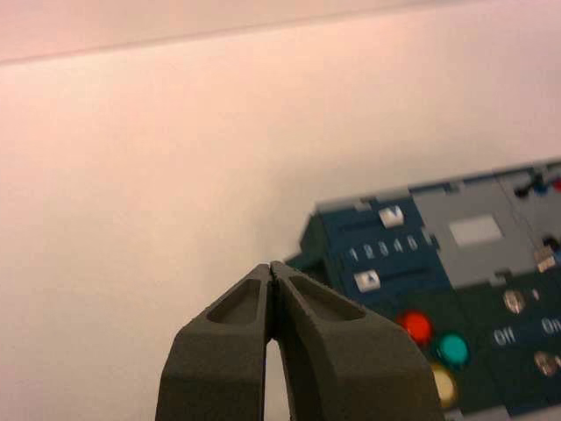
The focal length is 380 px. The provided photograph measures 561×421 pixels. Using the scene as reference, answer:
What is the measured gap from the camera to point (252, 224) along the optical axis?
465 mm

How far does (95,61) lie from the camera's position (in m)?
0.555

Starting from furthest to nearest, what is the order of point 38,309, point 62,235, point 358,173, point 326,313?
point 358,173 > point 62,235 > point 38,309 > point 326,313

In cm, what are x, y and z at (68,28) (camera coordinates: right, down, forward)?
(-30.8, -26.6, 52.5)

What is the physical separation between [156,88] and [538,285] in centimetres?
51.8

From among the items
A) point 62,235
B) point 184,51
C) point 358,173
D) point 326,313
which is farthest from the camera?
point 184,51

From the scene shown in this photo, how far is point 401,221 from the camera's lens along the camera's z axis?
0.383 m

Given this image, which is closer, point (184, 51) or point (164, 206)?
point (164, 206)

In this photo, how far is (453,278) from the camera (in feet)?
1.212

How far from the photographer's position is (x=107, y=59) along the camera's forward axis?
558 mm

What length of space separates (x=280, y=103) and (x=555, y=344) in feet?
1.355

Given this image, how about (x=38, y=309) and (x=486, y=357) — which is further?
(x=38, y=309)

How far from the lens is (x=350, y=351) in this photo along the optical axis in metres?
0.076

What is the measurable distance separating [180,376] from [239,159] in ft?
1.470

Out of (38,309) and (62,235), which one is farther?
(62,235)

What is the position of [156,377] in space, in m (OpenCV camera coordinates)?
(-0.128, 0.173, 0.379)

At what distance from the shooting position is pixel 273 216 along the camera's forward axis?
473 millimetres

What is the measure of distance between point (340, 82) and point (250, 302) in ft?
1.757

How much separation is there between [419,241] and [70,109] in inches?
19.02

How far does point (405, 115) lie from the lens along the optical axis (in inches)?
22.20

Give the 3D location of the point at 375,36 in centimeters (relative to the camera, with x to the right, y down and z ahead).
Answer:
(15.3, -28.3, 63.2)

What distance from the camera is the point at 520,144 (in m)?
0.561

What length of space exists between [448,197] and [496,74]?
0.331 m
